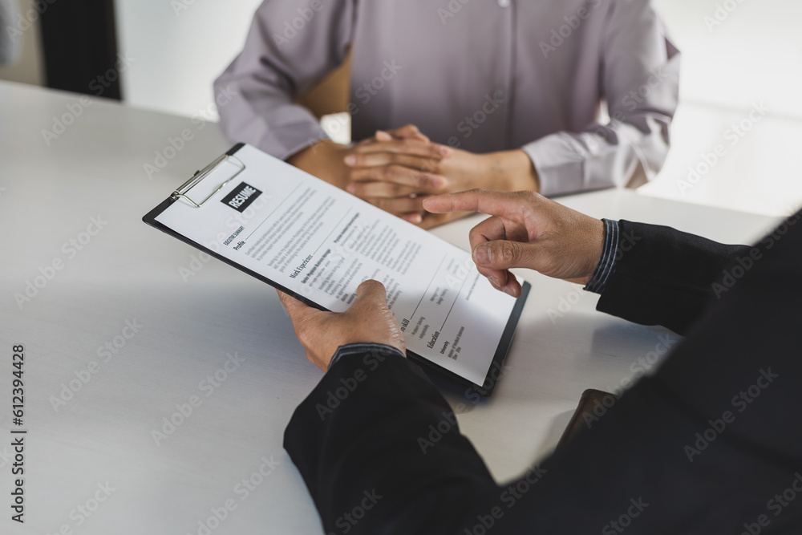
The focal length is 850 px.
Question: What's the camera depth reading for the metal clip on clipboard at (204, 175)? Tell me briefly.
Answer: From the viewpoint of this photo, the metal clip on clipboard at (204, 175) is 658mm away.

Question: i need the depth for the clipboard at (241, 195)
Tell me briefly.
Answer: The clipboard at (241, 195) appears at a camera distance of 661mm.

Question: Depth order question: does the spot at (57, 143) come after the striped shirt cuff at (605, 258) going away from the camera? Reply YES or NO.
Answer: YES

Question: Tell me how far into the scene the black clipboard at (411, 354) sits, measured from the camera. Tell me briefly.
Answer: The z-distance from the camera to the black clipboard at (411, 354) is 613mm.

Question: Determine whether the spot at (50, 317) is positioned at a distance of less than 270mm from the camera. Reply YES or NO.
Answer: NO

